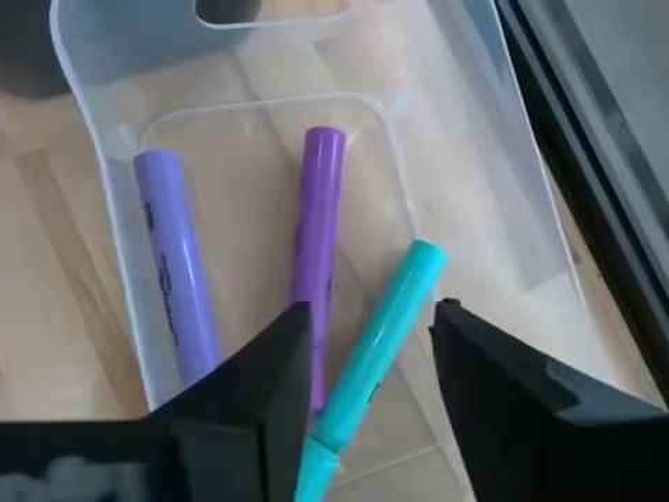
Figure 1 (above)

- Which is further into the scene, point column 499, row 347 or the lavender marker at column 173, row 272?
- The lavender marker at column 173, row 272
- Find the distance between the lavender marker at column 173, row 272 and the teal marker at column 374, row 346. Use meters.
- 0.088 m
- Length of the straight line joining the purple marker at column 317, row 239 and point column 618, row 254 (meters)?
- 0.172 m
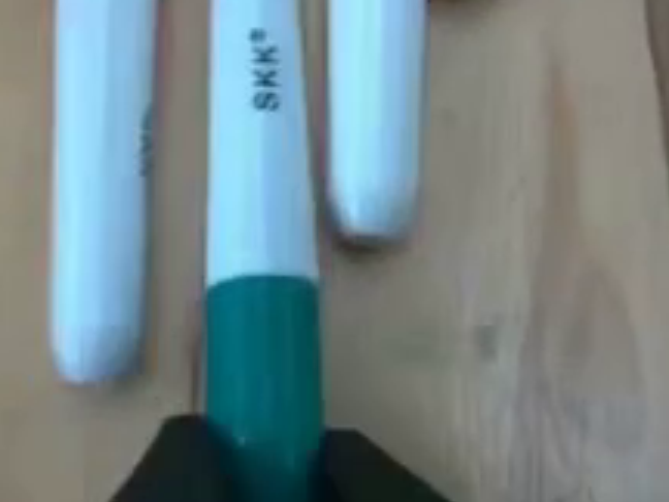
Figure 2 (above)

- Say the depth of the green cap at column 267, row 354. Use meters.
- 0.099 m
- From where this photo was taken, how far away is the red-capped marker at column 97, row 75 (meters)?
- 0.107 m
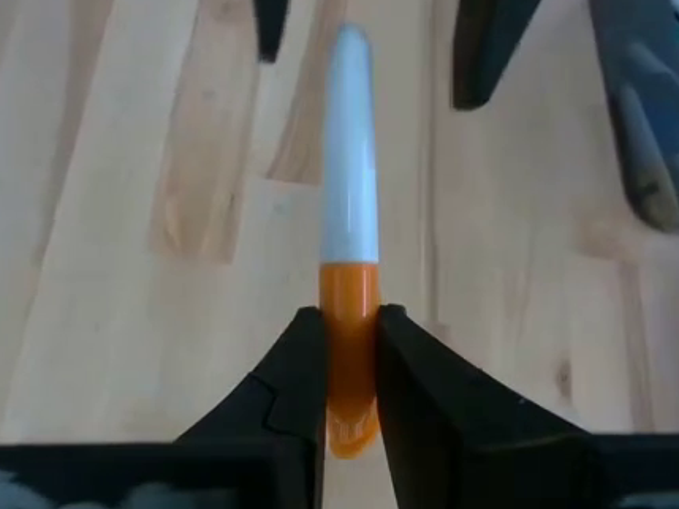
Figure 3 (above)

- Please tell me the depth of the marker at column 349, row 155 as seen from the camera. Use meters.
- 0.106 m
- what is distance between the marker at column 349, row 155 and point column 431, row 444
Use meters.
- 0.058 m
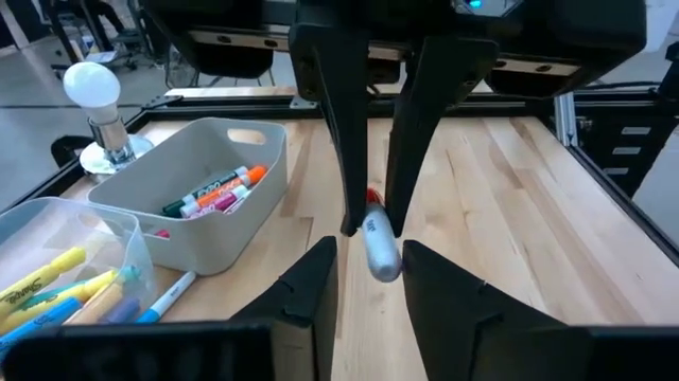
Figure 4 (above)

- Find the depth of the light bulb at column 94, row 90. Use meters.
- 0.427 m
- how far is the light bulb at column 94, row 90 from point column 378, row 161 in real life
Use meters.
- 0.380 m
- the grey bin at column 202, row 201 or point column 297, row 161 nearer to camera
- The grey bin at column 202, row 201
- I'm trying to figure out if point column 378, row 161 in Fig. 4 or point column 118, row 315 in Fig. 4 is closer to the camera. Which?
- Point column 118, row 315 in Fig. 4
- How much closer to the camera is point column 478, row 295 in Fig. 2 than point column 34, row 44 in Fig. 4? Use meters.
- 3.775 m
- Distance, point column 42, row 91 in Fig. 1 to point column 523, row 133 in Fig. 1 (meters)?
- 0.240 m
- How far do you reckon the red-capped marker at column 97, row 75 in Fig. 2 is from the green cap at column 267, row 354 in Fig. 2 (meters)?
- 0.036 m
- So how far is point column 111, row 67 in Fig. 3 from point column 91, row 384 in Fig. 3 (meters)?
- 0.163 m
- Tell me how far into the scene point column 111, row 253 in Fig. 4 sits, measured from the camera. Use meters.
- 0.366 m
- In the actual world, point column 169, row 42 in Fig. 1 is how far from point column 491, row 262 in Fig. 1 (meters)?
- 0.187 m
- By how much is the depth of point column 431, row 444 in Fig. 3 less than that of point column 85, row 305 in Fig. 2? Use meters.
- 0.029 m
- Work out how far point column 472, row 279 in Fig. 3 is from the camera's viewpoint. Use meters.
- 0.270 m
